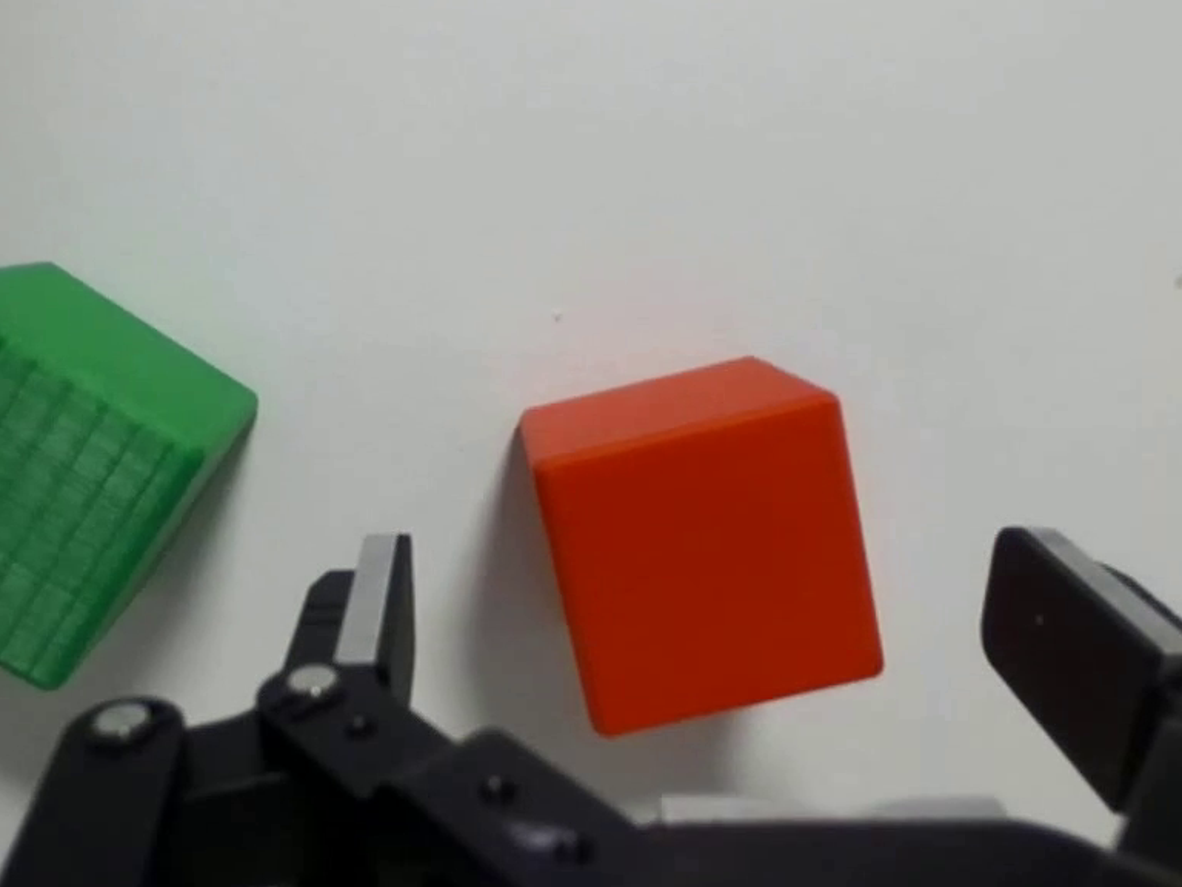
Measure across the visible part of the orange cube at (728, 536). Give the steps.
Physical size: about 4.9 cm
Edges: (554, 578), (858, 505)
Apparent size = sqrt((858 - 554)^2 + (578 - 505)^2) = 313 px
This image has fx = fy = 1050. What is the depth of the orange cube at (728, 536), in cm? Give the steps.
Depth = focal length * physical size / apparent size = 1050 * 4.9 / 313 = 16.4 cm
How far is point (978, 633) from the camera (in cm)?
22.5
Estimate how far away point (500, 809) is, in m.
0.09
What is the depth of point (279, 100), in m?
0.20
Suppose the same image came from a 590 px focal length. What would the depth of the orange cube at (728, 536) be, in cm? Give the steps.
Depth = focal length * physical size / apparent size = 590 * 4.9 / 313 = 9.2 cm
